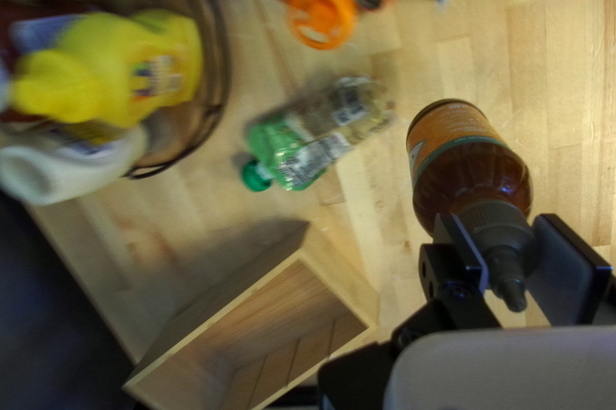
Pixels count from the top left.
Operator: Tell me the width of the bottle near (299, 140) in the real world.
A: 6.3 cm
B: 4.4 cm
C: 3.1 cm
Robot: A
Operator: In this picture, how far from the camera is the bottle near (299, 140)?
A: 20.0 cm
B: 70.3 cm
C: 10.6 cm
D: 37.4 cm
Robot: D
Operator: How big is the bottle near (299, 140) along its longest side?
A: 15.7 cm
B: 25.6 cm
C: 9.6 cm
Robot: A
